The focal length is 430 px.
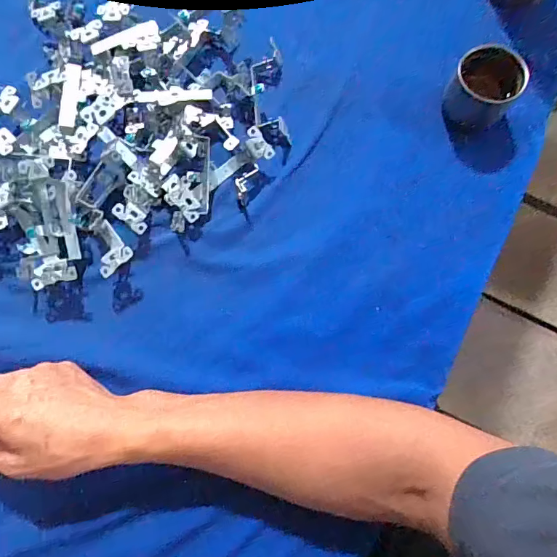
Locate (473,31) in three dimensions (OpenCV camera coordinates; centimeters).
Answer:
(18.3, -23.2, 40.2)

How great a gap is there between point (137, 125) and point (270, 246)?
0.18m

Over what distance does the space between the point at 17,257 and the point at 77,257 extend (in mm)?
61

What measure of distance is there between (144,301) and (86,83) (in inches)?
8.69

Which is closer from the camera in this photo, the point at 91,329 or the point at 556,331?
the point at 91,329

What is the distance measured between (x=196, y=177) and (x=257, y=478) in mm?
271

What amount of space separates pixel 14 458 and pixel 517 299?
3.845ft

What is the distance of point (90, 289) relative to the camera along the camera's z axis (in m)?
0.40

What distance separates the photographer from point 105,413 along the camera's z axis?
0.33 meters

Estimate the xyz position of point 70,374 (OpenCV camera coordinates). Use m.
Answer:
(-0.169, 0.079, 0.349)

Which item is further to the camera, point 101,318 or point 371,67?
point 371,67

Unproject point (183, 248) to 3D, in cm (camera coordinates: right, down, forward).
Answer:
(-9.0, -2.9, 40.5)

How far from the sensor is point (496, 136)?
0.42 metres

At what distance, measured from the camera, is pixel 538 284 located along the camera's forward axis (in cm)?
104.5

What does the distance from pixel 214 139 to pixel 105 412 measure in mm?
267

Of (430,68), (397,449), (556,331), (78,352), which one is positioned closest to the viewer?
(397,449)

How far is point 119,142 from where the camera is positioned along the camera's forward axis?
404 millimetres

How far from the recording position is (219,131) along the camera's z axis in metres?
0.42

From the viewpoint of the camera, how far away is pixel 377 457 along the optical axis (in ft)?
0.97

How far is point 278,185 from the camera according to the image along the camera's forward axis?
0.43 m

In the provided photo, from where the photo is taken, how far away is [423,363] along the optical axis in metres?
0.39

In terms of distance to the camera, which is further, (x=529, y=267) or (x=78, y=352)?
(x=529, y=267)

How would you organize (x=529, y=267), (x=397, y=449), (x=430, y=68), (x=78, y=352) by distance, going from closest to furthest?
1. (x=397, y=449)
2. (x=78, y=352)
3. (x=430, y=68)
4. (x=529, y=267)
